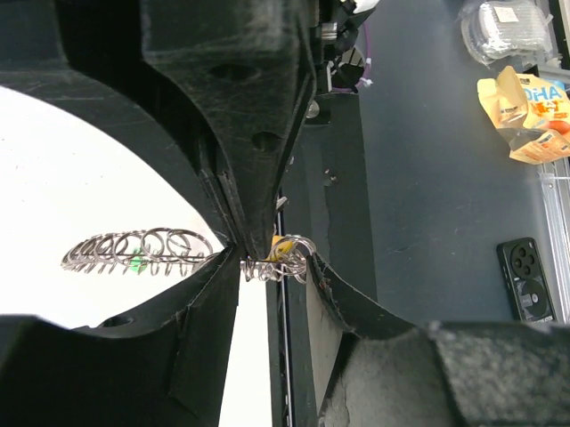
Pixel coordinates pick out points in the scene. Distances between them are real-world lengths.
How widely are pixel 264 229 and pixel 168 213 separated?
0.316 meters

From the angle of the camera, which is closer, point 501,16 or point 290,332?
point 290,332

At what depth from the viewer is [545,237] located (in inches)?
24.48

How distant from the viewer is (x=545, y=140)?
21.81 inches

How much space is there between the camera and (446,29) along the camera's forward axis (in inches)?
24.31

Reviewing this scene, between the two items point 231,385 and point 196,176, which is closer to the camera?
point 196,176

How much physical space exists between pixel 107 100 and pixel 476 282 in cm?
61.6

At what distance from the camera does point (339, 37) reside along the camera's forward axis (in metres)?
0.400

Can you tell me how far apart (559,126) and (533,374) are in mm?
717

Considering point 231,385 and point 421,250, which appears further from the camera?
point 421,250

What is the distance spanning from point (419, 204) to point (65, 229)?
0.482 meters

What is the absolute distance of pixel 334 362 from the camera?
0.222 ft

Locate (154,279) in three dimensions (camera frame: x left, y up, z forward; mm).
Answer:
(150, -73, 406)

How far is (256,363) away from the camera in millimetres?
431

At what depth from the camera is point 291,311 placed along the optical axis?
0.455 m

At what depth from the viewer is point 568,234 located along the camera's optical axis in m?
0.641

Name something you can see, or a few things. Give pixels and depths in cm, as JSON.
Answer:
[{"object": "phone", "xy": [530, 280], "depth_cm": 58.4}]

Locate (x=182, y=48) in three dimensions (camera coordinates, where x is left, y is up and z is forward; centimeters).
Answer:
(1.5, 2.6, 5.3)
